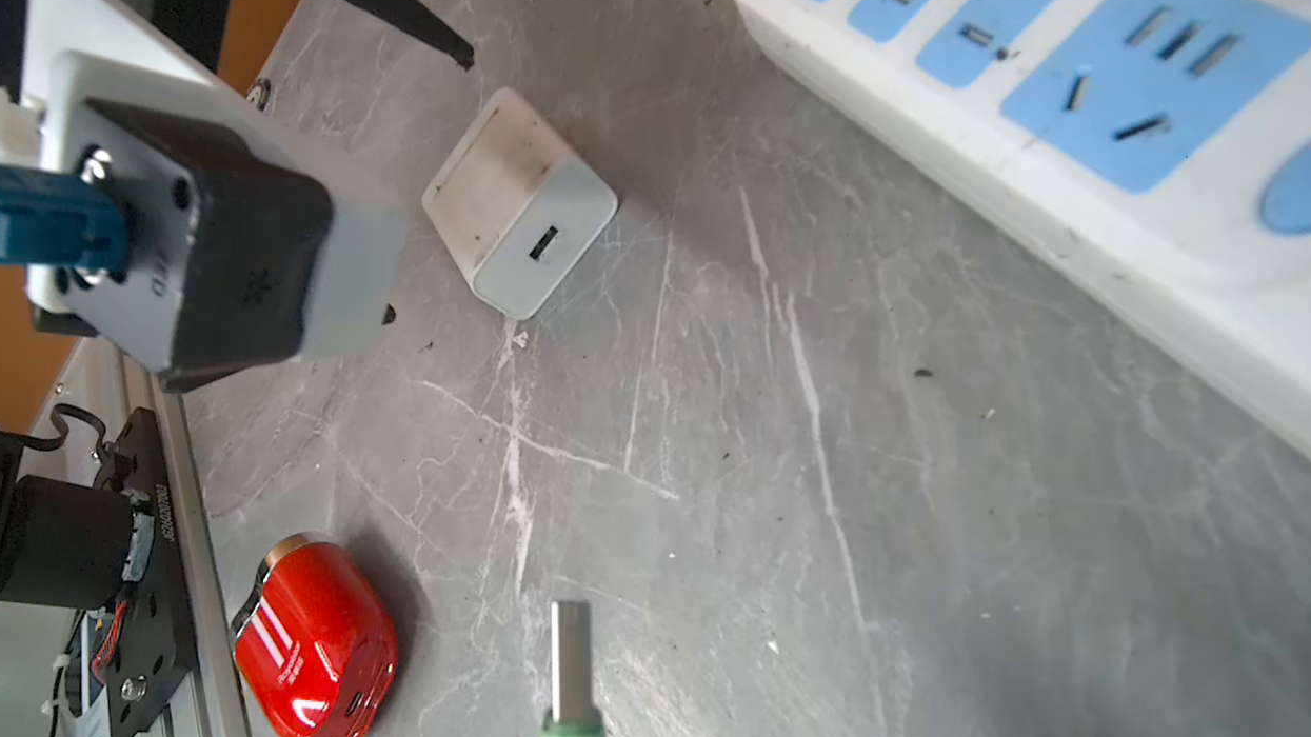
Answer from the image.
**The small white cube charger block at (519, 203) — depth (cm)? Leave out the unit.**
22.9

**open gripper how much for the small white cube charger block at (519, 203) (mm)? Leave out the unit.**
61

